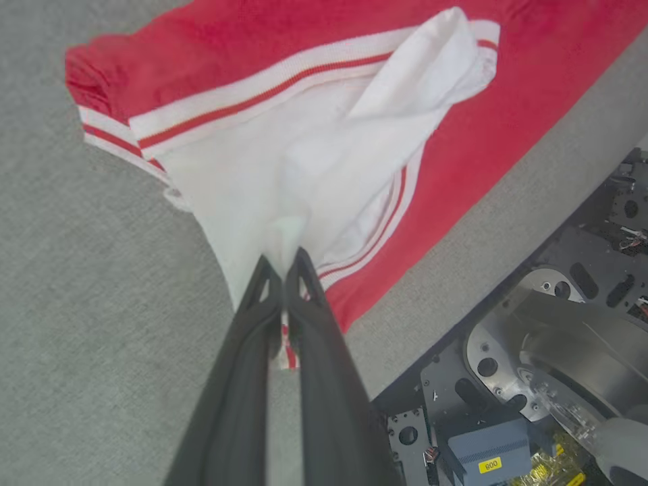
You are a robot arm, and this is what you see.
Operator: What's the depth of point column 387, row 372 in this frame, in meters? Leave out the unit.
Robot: 0.214
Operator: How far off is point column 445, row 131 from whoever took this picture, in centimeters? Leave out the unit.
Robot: 18.8
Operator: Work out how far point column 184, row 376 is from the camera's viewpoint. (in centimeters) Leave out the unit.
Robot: 17.6
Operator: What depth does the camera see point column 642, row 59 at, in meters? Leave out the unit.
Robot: 0.228
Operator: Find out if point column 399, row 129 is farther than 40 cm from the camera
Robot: nope
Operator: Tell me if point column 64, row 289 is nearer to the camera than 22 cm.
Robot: yep
